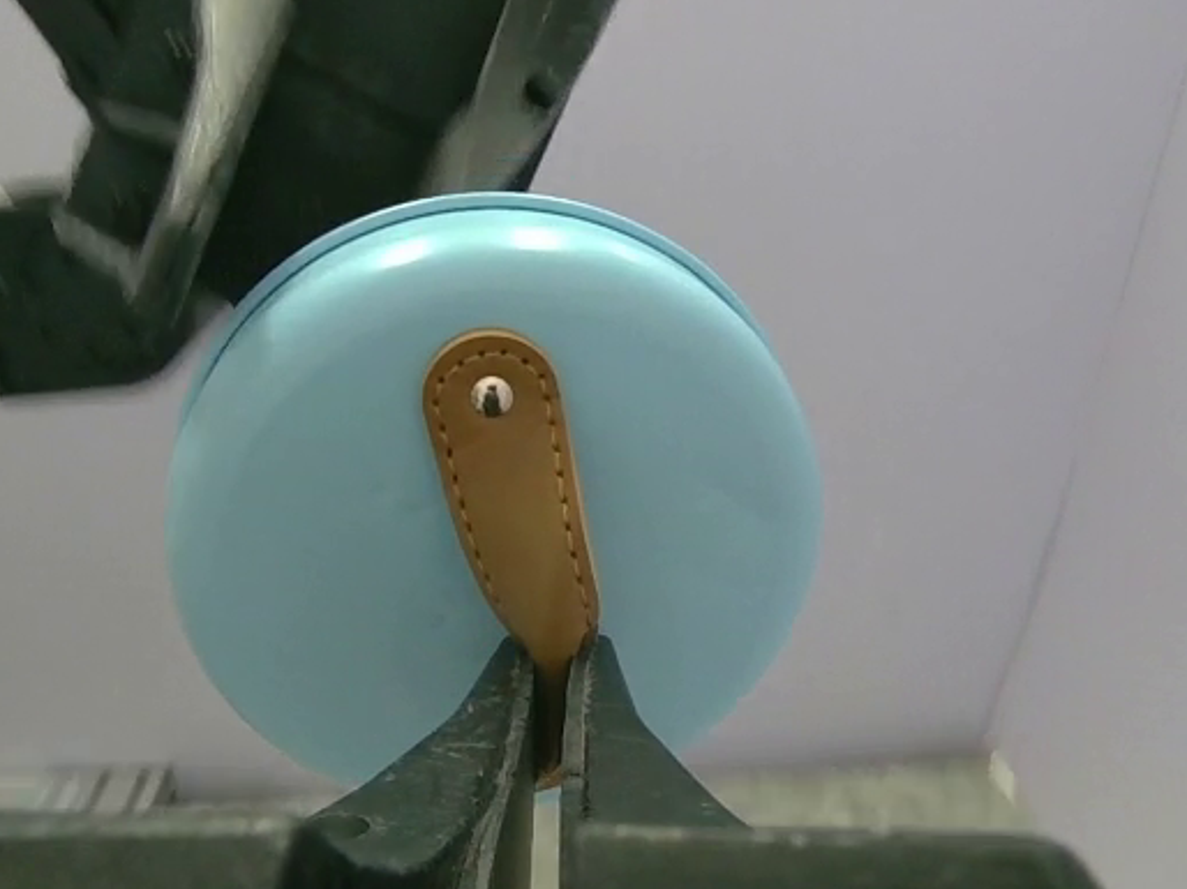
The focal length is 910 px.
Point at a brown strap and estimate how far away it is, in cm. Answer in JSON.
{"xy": [490, 398], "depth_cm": 12.3}
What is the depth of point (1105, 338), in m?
0.675
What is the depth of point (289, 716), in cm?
15.1
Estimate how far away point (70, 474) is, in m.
0.619
